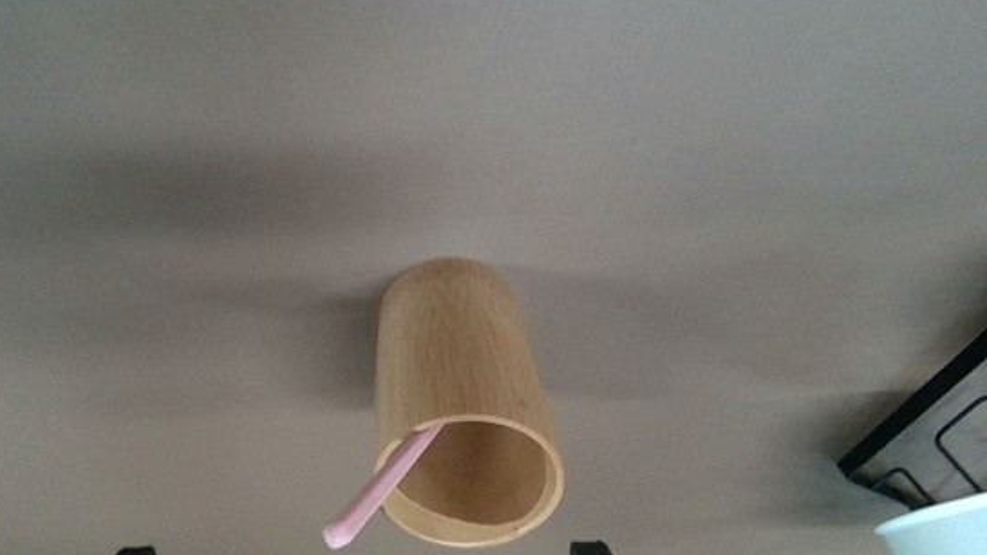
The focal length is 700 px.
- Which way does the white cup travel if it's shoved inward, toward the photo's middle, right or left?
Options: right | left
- left
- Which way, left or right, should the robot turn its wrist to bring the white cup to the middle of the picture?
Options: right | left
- right
